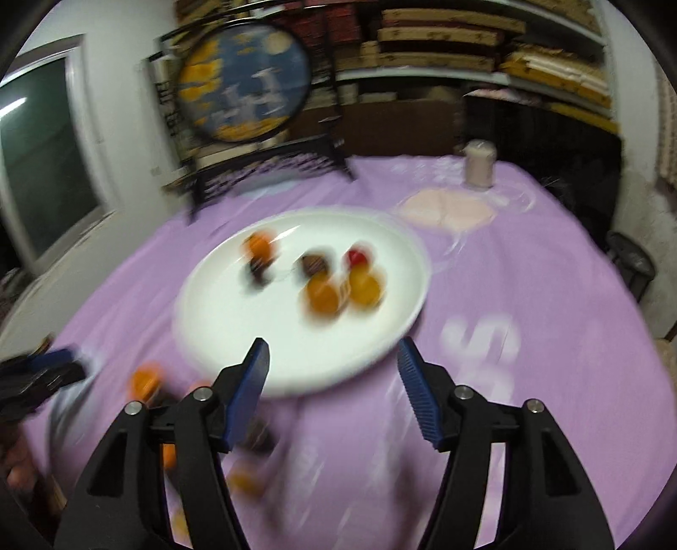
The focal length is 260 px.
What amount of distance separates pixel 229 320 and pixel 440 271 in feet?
0.753

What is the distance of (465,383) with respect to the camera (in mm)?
168

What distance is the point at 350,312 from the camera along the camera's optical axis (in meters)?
0.236

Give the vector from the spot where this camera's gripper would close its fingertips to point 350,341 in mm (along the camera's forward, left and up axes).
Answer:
(82, -12, -18)

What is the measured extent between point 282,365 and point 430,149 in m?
1.157

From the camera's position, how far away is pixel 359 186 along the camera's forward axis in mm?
500

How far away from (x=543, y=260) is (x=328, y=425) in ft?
0.997

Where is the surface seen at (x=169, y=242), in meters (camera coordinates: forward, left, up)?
(0.449, 0.338, 0.069)

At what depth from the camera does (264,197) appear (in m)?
0.531

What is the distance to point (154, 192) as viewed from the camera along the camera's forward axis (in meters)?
1.159

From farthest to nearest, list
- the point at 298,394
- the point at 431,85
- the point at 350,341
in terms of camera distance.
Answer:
1. the point at 431,85
2. the point at 350,341
3. the point at 298,394

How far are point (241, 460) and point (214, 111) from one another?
1.958 ft

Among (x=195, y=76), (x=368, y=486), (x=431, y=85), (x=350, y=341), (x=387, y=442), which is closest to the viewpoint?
(x=368, y=486)

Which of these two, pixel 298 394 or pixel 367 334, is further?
pixel 367 334

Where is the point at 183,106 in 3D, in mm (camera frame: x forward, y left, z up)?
(398, 326, 364)

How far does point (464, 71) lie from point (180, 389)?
1.390 m

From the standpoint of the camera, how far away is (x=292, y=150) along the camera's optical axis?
0.541 m

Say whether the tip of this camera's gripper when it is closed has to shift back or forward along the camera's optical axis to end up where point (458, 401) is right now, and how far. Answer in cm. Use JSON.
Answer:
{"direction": "back", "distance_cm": 6.0}

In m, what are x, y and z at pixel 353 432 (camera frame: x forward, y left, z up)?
(0.157, -0.013, -0.108)

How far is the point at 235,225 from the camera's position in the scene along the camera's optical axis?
439 mm

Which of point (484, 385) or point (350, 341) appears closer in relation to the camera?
point (484, 385)

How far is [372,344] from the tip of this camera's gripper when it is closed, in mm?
75

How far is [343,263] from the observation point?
0.295 metres

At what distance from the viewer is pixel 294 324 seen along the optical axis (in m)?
0.235

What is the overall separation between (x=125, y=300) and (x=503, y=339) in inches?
19.17

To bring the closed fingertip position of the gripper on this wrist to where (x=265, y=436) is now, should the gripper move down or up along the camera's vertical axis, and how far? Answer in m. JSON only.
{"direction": "down", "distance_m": 0.070}

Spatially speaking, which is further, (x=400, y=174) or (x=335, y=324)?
(x=400, y=174)
